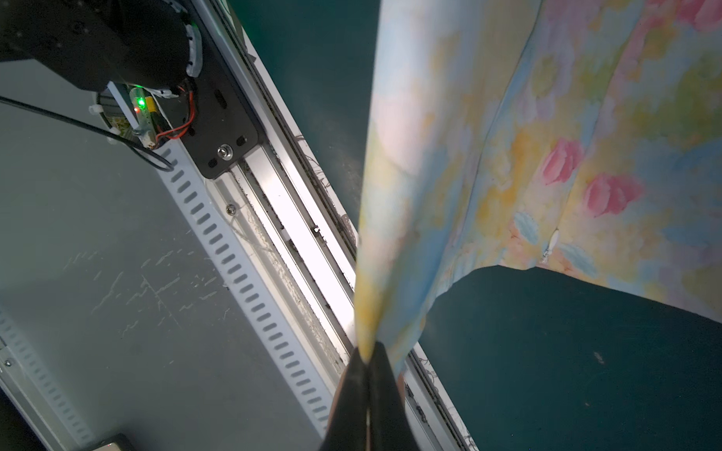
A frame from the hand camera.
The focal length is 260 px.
which is deeper point (629, 350) or point (546, 144)
Use a full sentence. -> Of the two, point (629, 350) and point (546, 144), the farther is point (629, 350).
Find the cloth and give the pixel. -> (553, 135)
Estimate how far from the lens point (56, 292) is. Use a full sentence. -> The distance from the camera to point (56, 292) is 33.0 centimetres.
